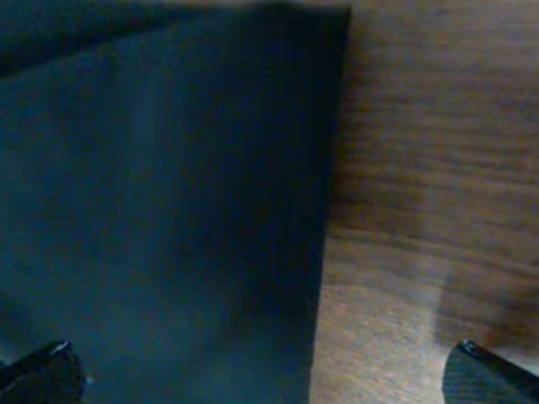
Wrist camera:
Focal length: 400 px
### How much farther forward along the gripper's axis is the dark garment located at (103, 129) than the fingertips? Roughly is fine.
Approx. 7 cm.

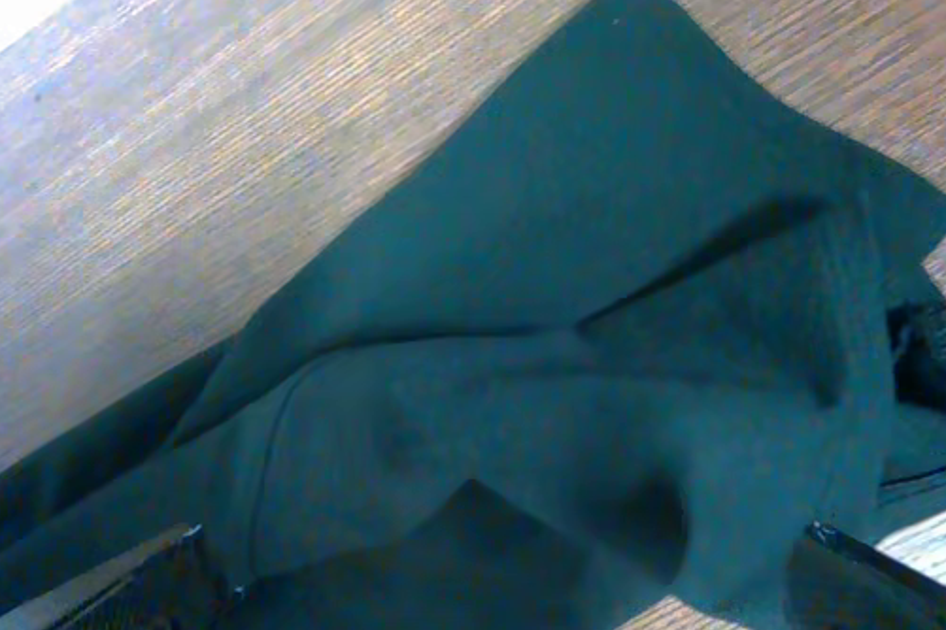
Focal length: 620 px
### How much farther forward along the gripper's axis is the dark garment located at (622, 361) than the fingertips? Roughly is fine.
Approx. 8 cm.

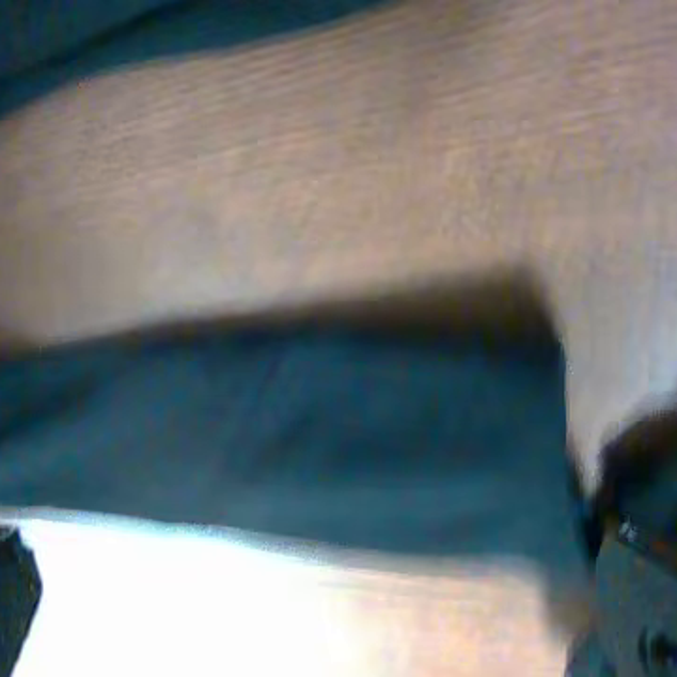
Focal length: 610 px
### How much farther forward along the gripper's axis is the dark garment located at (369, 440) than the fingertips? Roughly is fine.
Approx. 11 cm.

